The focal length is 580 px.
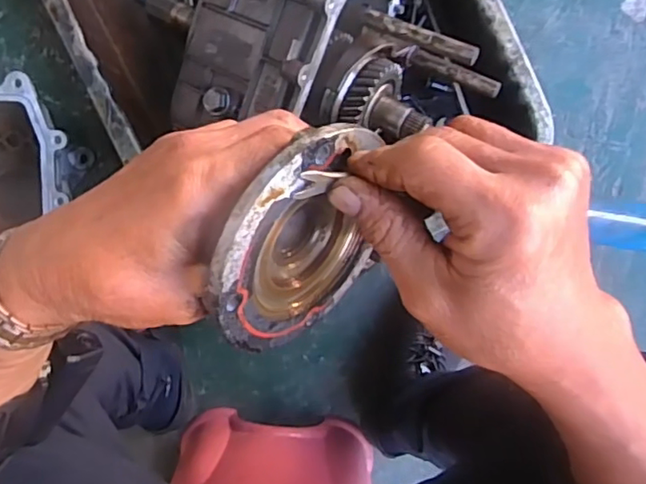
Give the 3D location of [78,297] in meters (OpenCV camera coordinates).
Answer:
(-0.101, 0.023, 0.237)

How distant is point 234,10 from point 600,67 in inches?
18.43

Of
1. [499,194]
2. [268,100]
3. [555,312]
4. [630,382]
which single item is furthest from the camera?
[268,100]

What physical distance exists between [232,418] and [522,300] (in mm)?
597

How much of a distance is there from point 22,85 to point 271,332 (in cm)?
46.8

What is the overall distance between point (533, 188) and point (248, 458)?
0.534m

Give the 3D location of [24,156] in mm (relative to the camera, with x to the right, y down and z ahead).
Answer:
(-367, -105, 700)

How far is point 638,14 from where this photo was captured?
72.5cm

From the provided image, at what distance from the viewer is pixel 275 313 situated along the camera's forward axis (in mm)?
272

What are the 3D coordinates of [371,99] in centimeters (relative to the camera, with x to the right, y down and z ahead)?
(4.4, -13.2, 53.9)

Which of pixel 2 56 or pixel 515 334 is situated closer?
pixel 515 334

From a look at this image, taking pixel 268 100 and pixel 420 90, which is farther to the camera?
pixel 420 90

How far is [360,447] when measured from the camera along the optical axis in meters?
0.747

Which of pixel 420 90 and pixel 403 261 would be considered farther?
pixel 420 90

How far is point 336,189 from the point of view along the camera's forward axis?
0.237 meters

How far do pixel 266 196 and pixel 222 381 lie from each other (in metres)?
0.575

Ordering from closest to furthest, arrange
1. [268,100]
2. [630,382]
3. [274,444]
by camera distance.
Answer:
[630,382]
[268,100]
[274,444]

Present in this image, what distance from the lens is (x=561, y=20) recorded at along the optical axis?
28.72 inches

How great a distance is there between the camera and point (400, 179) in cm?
21.8

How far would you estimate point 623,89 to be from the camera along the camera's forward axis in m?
0.744

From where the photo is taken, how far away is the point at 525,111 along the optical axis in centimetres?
63.7

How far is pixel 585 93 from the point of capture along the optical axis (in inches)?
29.09

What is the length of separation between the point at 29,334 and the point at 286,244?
0.400 feet
